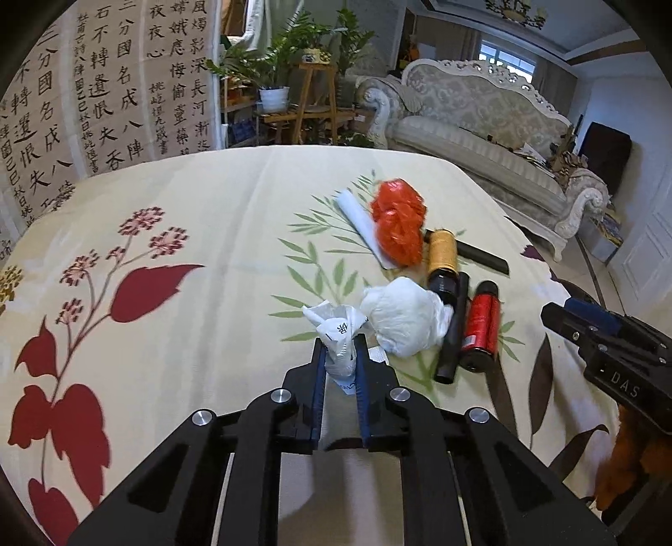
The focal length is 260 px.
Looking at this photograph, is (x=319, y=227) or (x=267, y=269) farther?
(x=319, y=227)

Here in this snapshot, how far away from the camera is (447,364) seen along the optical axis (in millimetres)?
136

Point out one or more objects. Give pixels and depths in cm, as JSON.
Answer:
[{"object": "flowered desk", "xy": [168, 210], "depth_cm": 22.2}, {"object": "white paper wad", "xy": [401, 317], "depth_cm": 12.4}, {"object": "crumpled printed wrapper", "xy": [336, 336], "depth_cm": 10.9}]

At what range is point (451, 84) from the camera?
1518 mm

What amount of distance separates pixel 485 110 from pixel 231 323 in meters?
2.316

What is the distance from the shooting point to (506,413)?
0.402 feet

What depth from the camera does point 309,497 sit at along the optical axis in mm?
89

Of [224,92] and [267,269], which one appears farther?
[224,92]

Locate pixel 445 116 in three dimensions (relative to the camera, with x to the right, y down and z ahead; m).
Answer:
(0.868, -1.367, 1.666)

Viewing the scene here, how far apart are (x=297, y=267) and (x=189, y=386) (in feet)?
0.363

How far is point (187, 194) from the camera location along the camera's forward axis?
0.246 metres

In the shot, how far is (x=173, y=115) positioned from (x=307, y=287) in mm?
1025

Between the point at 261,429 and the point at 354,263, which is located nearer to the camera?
the point at 261,429

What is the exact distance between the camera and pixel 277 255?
0.193m

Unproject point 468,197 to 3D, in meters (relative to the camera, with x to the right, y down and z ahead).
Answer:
(0.176, -0.117, 0.309)

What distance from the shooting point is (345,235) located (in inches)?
8.56

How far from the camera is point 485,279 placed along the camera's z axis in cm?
20.2

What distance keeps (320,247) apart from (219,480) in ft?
0.576
